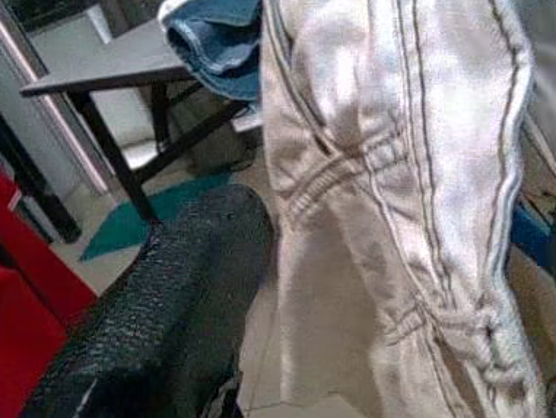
depth from camera for the pale garment at [394, 157]
(A) 14 cm
(B) 9 cm
Answer: (A)
What's the camera's distance to the point at [372, 82]?
(A) 14 cm
(B) 9 cm
Answer: (A)
Range to the point at [507, 287]?
(A) 79 cm
(B) 22 cm
(C) 42 cm
(D) 12 cm
Answer: (D)
